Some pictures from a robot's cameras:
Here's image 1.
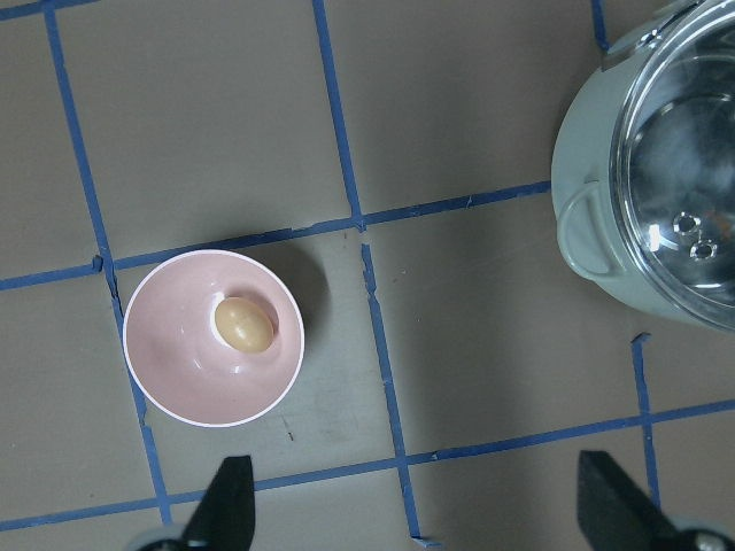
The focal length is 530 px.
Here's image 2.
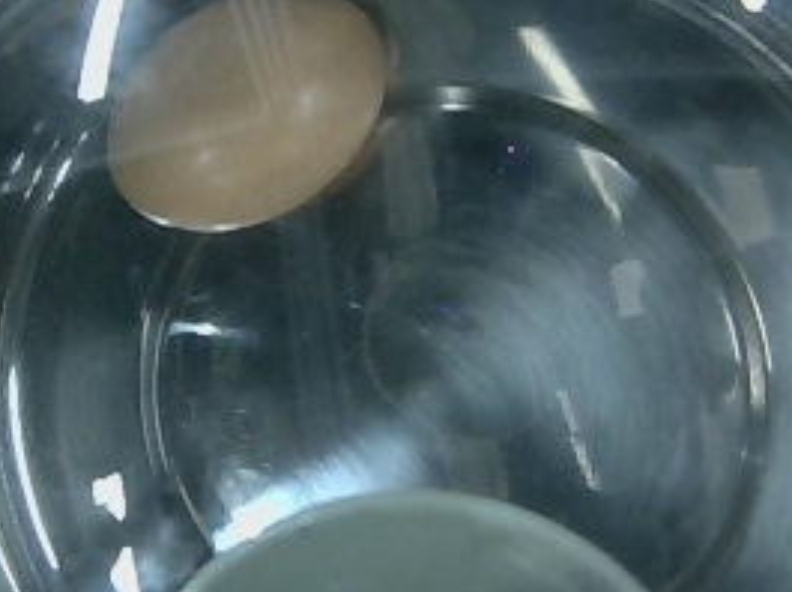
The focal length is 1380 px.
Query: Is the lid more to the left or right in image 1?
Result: right
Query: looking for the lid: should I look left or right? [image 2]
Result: right
